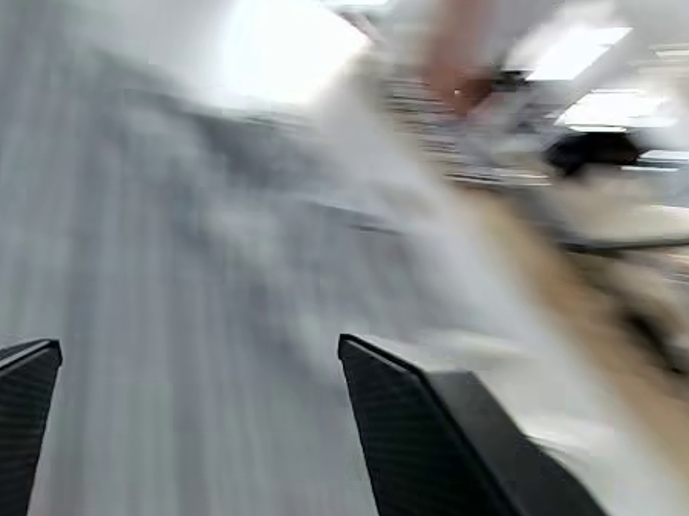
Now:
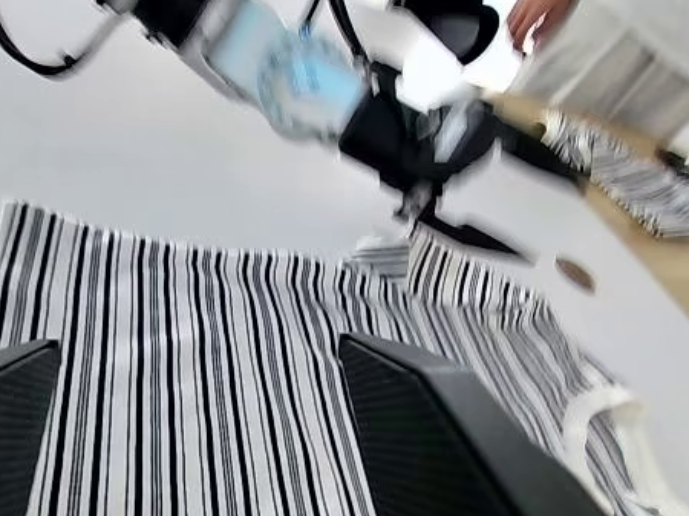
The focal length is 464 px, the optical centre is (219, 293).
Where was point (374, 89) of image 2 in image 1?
out of view
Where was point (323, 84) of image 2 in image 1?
out of view
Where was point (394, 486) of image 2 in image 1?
on the gripper
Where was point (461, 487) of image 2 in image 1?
on the gripper
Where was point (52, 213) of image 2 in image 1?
out of view
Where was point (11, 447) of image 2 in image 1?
on the gripper
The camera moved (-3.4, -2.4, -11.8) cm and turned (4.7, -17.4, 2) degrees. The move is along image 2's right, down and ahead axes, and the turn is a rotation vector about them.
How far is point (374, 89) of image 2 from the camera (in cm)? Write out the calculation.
In image 1: out of view, so can't triangulate
Depth ≈ 28.6 cm
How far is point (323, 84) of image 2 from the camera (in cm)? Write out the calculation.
In image 1: out of view, so can't triangulate
Depth ≈ 28.5 cm
